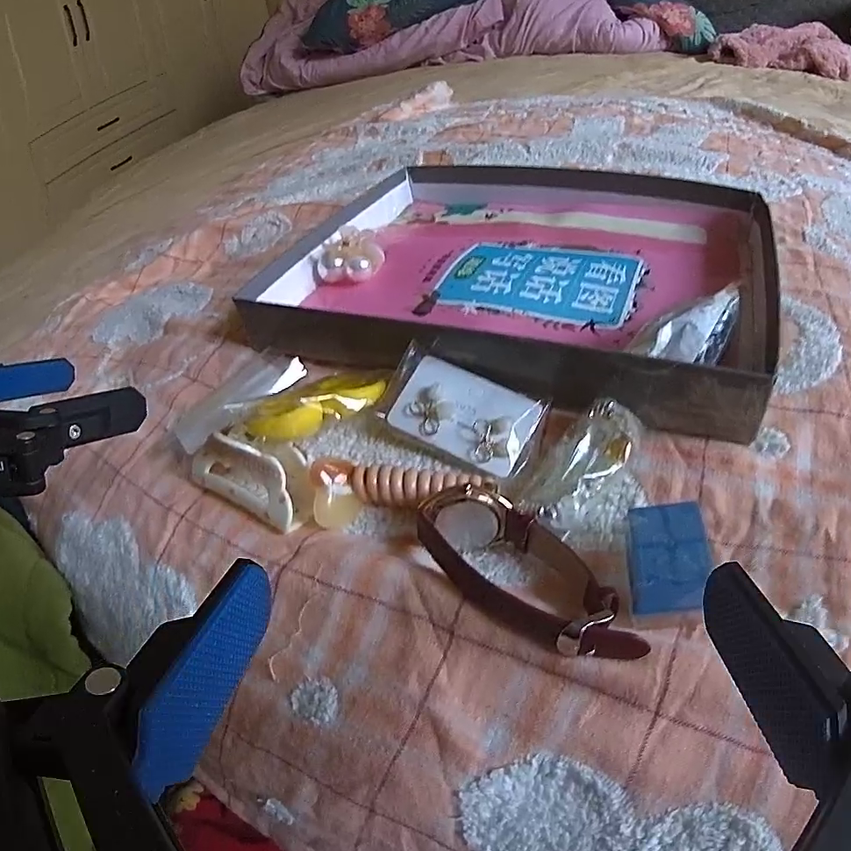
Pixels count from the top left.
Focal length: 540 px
**Fingers open to 7.1 centimeters. Is the earring card too wide for them?**
No

**To be horizontally centred in the wrist-camera photo, does the blue box at x=668, y=558 need to move right or left?**
Left

**Is the pearl hair clip closer to the camera than the brown watch? Answer closer if so, farther if not.**
Farther

**The pearl hair clip doesn't move. Which direction in the frame, up or down, does the earring card have to travel to reach it?**
Up

**which way does the shallow dark box at x=492, y=365 need to move to get to the blue box at x=668, y=558? left or right?**
Right

**Moving the pearl hair clip so it sits at the blue box at x=668, y=558: farther from the camera, or closer to the camera?**
Closer

